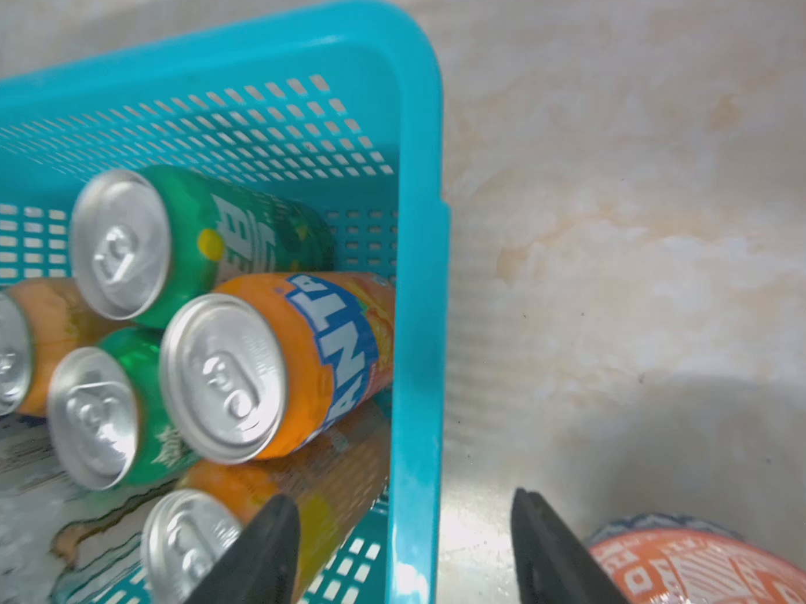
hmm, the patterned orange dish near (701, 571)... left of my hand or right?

right

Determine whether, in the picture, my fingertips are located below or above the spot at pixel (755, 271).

below

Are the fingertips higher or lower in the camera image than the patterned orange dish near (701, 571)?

higher

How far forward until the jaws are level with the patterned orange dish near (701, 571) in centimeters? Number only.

1.7

